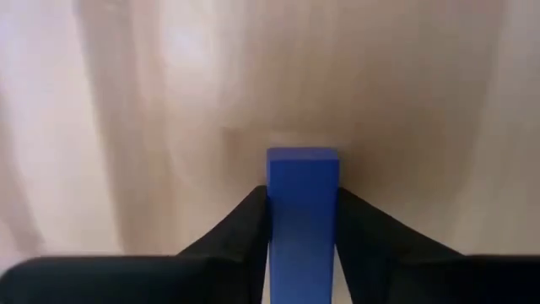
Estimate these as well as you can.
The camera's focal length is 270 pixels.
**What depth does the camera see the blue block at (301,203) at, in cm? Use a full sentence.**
The camera sees the blue block at (301,203) at a depth of 9.1cm.

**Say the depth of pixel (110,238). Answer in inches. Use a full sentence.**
From the lens, pixel (110,238) is about 4.5in away.

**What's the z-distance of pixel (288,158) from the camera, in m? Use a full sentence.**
Pixel (288,158) appears at a camera distance of 0.088m.

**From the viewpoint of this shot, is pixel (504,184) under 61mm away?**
No.

